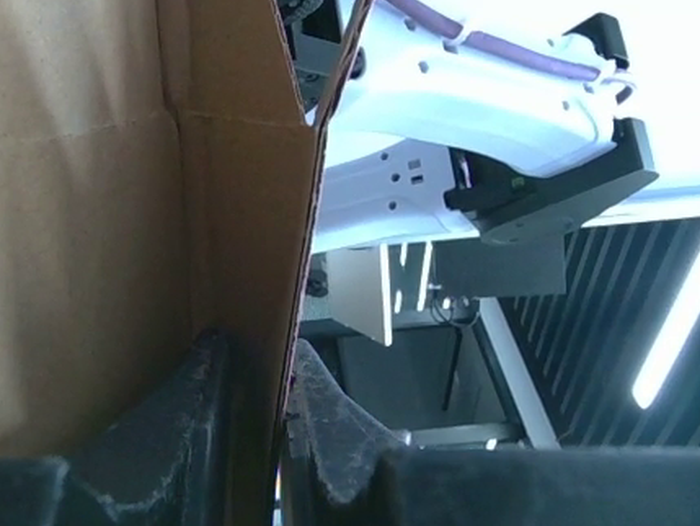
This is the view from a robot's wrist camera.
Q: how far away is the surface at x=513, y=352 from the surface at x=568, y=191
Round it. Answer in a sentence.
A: As the crow flies, the surface at x=568, y=191 to the surface at x=513, y=352 is 373 cm.
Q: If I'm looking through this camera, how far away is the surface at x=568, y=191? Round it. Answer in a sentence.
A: The camera sees the surface at x=568, y=191 at a depth of 40 cm.
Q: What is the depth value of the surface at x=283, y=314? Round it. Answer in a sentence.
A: The image puts the surface at x=283, y=314 at a depth of 13 cm.
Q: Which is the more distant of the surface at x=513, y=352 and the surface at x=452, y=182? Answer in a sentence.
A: Comparing the surface at x=513, y=352 with the surface at x=452, y=182, the object at greater depth is the surface at x=513, y=352.
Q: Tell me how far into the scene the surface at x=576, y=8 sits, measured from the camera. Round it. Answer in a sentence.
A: Relative to the camera, the surface at x=576, y=8 sits at a depth of 81 cm.
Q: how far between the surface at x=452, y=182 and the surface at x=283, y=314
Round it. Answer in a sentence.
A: The surface at x=452, y=182 and the surface at x=283, y=314 sit about 34 cm from each other.
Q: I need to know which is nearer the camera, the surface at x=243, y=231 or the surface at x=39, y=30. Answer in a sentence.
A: In this photo, of the surface at x=243, y=231 and the surface at x=39, y=30, the one closer to the camera is the surface at x=39, y=30.
